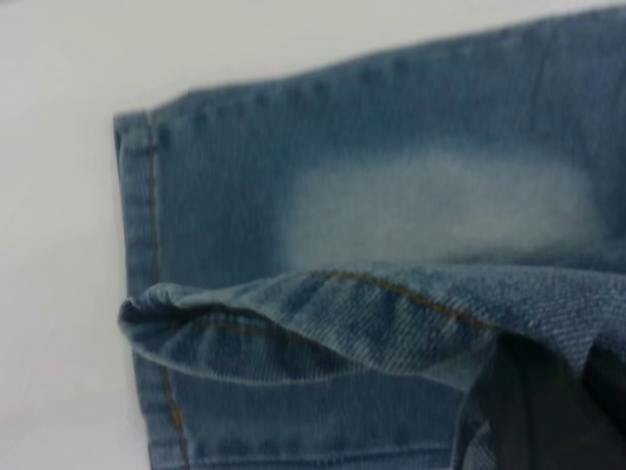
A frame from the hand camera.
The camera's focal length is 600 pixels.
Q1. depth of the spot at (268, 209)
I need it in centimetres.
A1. 31.0 cm

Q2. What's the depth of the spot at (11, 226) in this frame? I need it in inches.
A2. 12.5 in

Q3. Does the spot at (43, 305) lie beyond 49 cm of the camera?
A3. nope

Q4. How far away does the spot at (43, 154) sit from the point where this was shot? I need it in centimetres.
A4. 33.5 cm

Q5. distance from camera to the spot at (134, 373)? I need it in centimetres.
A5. 29.3 cm

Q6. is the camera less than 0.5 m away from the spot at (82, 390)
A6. yep

